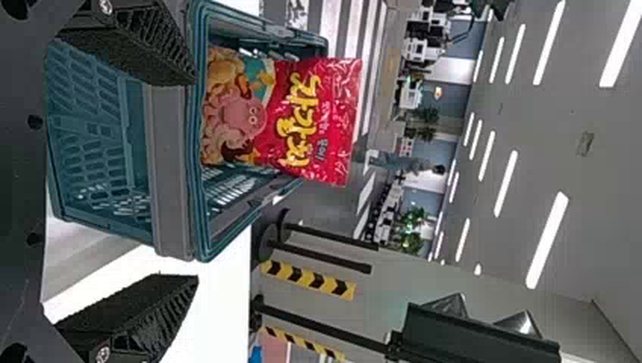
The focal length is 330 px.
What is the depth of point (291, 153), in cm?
44.2
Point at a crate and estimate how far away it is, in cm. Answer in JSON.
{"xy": [170, 174], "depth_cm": 24.3}
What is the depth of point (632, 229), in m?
2.466
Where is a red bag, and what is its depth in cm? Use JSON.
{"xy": [318, 120], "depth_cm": 44.0}
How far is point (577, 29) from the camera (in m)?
4.226
